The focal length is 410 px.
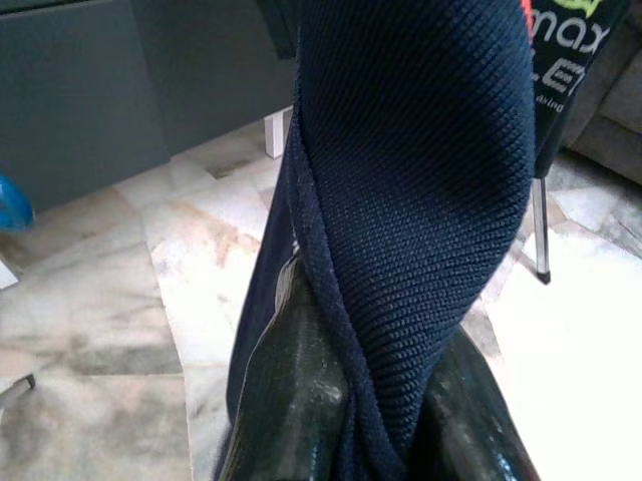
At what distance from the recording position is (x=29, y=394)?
2.377ft

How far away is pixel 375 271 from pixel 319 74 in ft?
0.111

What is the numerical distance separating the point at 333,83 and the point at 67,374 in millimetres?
885

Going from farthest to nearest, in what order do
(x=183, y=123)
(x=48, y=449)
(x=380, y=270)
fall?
1. (x=183, y=123)
2. (x=48, y=449)
3. (x=380, y=270)

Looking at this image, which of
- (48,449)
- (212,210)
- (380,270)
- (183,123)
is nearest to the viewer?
(380,270)

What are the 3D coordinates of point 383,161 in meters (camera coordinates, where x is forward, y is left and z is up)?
(0.064, -0.009, 0.012)

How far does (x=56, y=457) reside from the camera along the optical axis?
666mm

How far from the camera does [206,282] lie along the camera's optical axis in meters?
0.899

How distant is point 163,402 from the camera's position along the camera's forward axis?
73.5cm

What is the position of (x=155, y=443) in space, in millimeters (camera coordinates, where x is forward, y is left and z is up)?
(692, 294, -349)

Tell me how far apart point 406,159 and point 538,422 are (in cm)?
89.7

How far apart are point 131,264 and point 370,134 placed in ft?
3.147

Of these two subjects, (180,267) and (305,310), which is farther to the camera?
(180,267)

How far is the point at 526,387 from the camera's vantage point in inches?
32.46

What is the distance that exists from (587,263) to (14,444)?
4.249 feet

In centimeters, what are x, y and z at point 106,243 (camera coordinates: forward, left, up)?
(93.8, 51.3, -0.6)

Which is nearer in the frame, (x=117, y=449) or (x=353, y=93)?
(x=353, y=93)

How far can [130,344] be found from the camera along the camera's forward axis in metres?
0.798

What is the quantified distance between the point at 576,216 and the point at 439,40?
1.319m

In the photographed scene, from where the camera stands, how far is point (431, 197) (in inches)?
2.42

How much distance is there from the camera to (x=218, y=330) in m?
0.832

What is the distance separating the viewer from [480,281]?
6.2cm

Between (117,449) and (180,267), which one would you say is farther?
(180,267)
